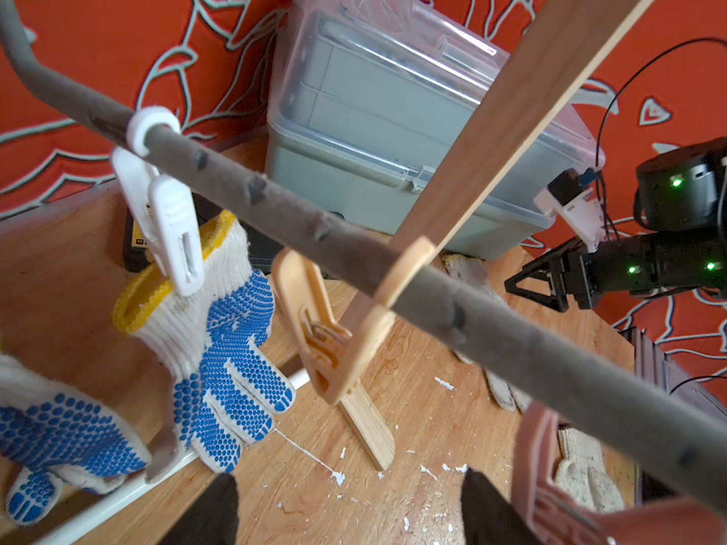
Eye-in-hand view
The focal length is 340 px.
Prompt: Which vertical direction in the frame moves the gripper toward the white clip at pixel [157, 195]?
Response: Up.

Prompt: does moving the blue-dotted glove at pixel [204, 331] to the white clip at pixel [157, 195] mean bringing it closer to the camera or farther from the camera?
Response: Closer.

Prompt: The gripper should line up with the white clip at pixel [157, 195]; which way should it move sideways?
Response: Left.

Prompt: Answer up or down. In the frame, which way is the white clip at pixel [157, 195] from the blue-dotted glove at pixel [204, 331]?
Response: Up.

